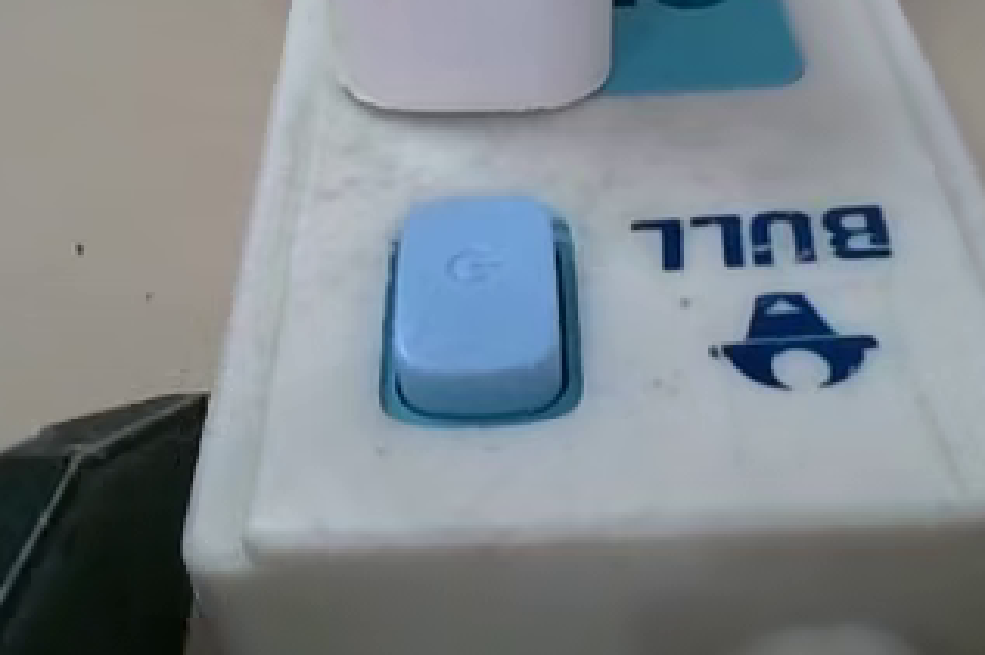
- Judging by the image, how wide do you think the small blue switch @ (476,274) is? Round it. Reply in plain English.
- Around 1 centimetre, I'd say.
